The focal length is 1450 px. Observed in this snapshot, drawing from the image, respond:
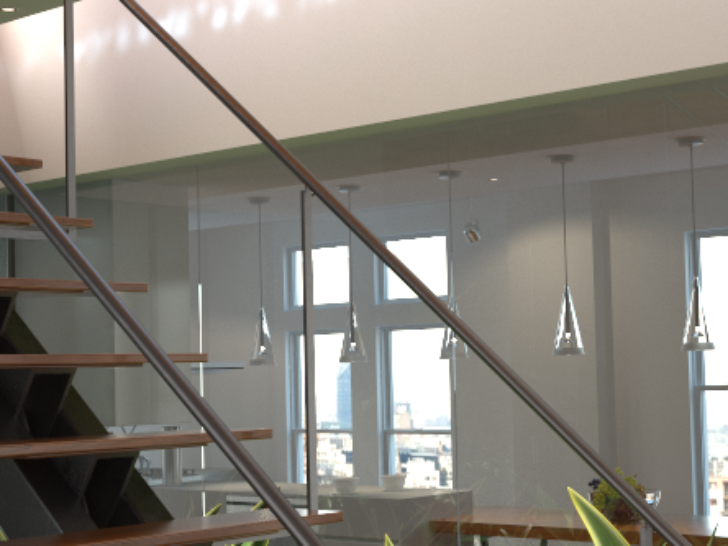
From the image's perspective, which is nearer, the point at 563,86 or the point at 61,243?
the point at 61,243

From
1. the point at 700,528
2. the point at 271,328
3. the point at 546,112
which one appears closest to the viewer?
the point at 700,528

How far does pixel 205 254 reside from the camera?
5.42 meters

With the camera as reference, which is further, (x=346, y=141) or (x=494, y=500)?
(x=346, y=141)

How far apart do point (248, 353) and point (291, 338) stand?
0.22 m

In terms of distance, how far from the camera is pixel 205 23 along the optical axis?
5243 mm

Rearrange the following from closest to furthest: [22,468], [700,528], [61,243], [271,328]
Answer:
[61,243], [22,468], [700,528], [271,328]

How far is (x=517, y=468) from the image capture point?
4.43m

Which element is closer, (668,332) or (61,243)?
(61,243)

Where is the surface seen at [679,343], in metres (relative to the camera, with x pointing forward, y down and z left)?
(4.07, 0.20, -0.89)

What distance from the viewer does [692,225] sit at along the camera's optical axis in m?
4.06

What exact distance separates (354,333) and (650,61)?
145 centimetres

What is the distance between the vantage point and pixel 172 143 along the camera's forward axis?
17.5 ft

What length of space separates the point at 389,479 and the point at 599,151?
1.31m

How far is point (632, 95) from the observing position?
4206mm

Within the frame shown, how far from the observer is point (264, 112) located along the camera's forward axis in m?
5.02

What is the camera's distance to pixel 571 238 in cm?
433

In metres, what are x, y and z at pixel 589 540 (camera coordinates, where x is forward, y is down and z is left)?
(4.25, 0.79, -0.66)

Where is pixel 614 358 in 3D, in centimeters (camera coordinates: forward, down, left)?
(421, 25, -73)

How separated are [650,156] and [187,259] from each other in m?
2.01

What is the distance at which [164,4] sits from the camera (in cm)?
540

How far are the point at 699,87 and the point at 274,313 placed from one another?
1802mm

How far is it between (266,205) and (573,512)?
1642 millimetres
